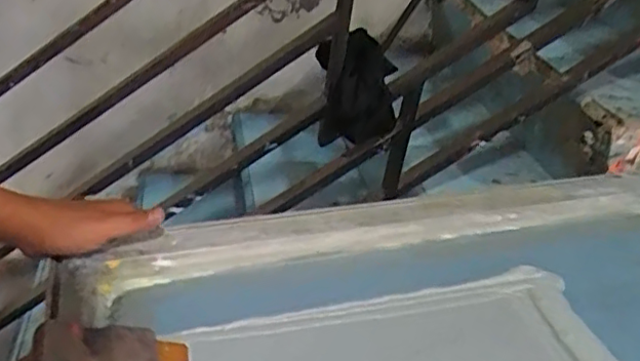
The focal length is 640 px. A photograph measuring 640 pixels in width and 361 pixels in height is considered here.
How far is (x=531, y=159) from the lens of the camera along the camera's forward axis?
1.302 metres

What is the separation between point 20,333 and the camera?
5.230 ft

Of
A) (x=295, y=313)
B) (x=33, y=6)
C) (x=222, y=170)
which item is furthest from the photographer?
(x=222, y=170)

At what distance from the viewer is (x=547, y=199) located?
2.201ft

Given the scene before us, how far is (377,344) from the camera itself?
1.757 feet

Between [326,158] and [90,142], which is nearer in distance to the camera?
[326,158]

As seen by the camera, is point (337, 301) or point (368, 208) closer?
point (337, 301)

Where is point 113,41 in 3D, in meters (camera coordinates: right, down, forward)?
(-0.536, -0.361, 1.671)

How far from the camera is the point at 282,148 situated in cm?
171.5

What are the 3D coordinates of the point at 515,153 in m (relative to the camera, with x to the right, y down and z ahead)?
(0.408, -0.057, 1.338)

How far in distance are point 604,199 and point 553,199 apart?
5.5cm

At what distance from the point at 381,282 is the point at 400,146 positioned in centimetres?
47.7

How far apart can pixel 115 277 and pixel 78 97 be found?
4.078 feet

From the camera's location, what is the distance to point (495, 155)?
138.3 cm

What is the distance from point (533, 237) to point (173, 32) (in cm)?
127.0

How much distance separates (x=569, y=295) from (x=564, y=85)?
57.4 cm

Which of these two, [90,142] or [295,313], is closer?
[295,313]

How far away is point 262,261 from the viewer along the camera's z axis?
0.593 meters

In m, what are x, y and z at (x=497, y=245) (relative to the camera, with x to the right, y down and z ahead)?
(0.176, 0.064, 0.632)

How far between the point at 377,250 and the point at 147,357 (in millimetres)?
241

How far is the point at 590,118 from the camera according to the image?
3.676 ft

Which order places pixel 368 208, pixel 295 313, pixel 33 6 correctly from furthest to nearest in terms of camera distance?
pixel 33 6 > pixel 368 208 > pixel 295 313

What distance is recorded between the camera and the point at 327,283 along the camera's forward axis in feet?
1.902
